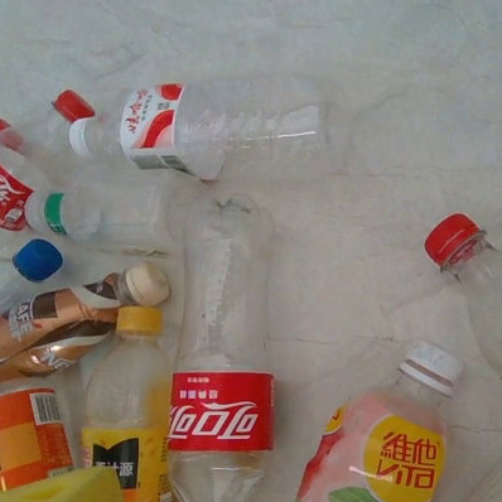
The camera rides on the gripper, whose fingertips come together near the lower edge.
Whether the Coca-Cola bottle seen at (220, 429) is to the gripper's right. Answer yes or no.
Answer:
No.
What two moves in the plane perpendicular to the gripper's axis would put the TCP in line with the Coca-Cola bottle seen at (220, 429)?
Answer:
2.1 in to the left; 4.6 in down.
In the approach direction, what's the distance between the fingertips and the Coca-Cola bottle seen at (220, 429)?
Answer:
Roughly 6.1 in.
